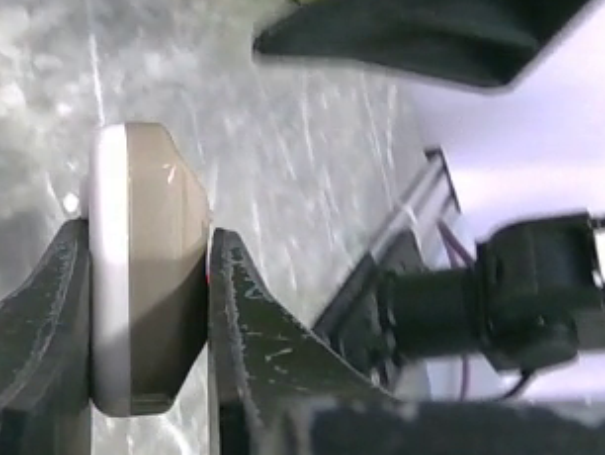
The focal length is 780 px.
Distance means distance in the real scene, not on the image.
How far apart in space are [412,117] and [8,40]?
53.1cm

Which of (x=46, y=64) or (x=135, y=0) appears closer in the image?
(x=46, y=64)

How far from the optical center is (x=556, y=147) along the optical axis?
0.777m

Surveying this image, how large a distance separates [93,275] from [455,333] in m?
0.439

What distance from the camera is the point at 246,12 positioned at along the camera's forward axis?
468mm

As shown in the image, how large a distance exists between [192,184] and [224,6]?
1.105ft

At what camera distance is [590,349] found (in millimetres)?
496

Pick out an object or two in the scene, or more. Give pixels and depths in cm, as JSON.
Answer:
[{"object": "remote control", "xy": [141, 192], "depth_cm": 12.1}]

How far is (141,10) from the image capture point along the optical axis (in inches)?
14.21

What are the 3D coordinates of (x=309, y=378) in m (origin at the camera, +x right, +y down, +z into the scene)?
(0.000, 0.015, 0.083)

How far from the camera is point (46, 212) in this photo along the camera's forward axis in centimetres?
28.1

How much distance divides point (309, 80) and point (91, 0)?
233 millimetres

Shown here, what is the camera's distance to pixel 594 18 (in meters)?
0.720

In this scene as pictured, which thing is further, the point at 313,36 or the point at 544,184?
the point at 544,184

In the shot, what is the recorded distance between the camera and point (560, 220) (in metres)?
0.501

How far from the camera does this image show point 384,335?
21.34 inches

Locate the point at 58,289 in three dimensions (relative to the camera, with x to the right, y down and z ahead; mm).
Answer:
(-33, 9, 104)

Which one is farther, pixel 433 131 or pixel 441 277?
pixel 433 131
